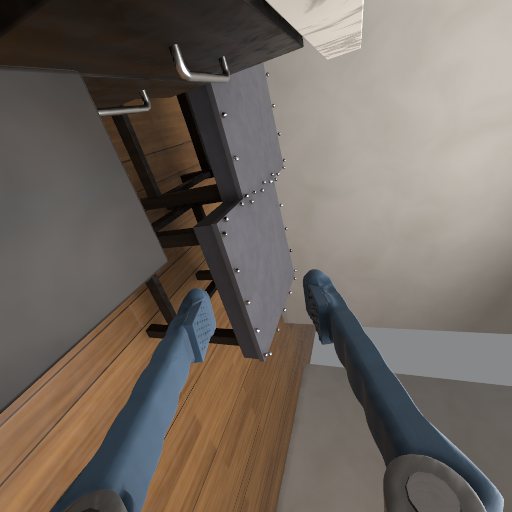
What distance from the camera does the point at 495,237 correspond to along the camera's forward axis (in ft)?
6.072

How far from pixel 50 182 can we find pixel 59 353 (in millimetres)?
53

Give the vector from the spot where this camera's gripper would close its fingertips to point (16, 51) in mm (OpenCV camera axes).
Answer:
(-193, -195, 33)

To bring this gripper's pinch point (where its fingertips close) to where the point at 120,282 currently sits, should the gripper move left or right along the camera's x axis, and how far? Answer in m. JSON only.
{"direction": "left", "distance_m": 0.054}

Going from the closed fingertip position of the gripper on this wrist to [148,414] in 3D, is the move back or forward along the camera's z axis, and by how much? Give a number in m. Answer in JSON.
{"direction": "back", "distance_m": 0.083}

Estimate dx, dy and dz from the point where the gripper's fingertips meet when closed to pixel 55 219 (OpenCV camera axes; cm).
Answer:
(-6.4, -4.2, -9.3)

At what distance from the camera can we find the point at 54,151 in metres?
0.082

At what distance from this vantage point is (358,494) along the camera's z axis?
2.402 m

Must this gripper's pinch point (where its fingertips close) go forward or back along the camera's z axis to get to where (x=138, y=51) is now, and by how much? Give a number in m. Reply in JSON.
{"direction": "forward", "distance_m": 0.105}

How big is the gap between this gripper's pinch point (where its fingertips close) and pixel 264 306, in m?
0.805

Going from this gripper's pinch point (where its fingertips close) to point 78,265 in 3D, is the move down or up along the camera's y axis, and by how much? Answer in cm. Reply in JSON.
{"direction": "up", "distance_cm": 2.8}

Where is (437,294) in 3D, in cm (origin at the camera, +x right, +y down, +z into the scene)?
(154.9, 32.9, 221.0)

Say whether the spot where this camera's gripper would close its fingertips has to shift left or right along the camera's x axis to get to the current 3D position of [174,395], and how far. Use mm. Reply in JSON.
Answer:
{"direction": "left", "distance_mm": 37}

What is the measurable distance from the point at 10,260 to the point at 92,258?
0.075 feet

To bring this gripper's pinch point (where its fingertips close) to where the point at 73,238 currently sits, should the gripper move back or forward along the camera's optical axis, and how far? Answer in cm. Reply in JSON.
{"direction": "back", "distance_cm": 8.9}

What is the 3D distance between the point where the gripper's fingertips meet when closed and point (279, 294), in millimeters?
970

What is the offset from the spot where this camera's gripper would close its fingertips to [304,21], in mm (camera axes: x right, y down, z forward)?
(55, -305, 128)

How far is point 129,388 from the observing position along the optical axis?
3.492 ft

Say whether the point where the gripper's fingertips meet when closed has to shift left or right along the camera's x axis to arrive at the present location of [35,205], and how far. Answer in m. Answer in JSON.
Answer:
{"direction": "left", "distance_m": 0.066}

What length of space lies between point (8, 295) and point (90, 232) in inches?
1.17
